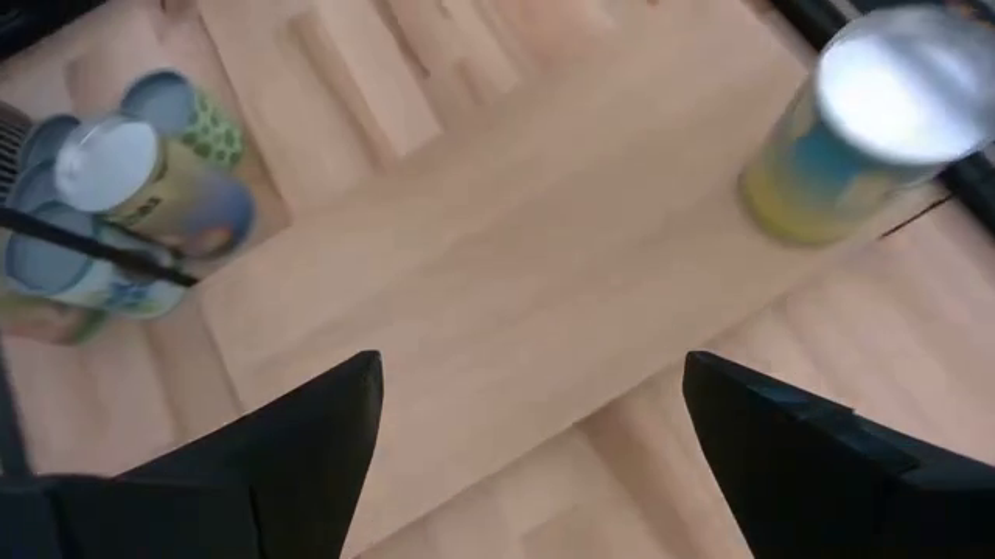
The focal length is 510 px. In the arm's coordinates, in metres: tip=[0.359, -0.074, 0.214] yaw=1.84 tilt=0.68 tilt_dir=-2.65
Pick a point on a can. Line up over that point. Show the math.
Can: at (890, 115)
Where the gripper would land: (567, 412)
Offset right in the picture ≈ 0.131 m
Offset up in the picture ≈ 0.105 m
Picture right, in the arm's axes = (cos(yaw), sin(yaw)) = (cos(1.84), sin(1.84)) = (-0.266, 0.964)
Picture up, in the arm's axes = (-sin(yaw), cos(yaw)) = (-0.964, -0.266)
Move = offset right * picture right + offset up * picture up = 0.131 * (-0.266, 0.964) + 0.105 * (-0.964, -0.266) = (-0.136, 0.098) m
Goal = tip + move = (0.359, -0.074) + (-0.136, 0.098) = (0.223, 0.024) m
Length of the move = sqrt((-0.136)^2 + 0.098^2) = 0.168 m
Already lined up (within 0.02 m)? 0.168 >= 0.02, so no
